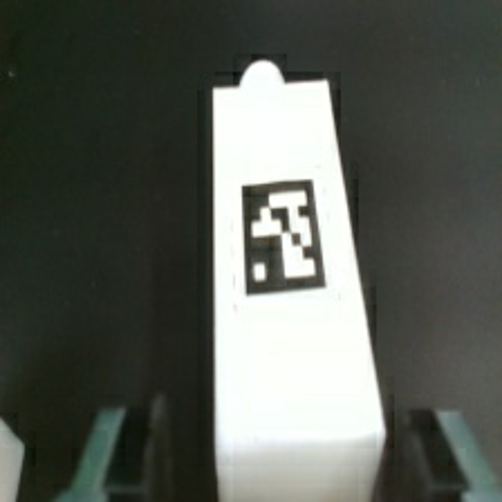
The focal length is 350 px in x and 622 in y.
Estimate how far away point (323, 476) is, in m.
0.076
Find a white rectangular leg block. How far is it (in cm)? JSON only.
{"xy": [299, 411], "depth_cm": 7.3}
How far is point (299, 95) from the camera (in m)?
0.107
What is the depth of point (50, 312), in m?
0.119
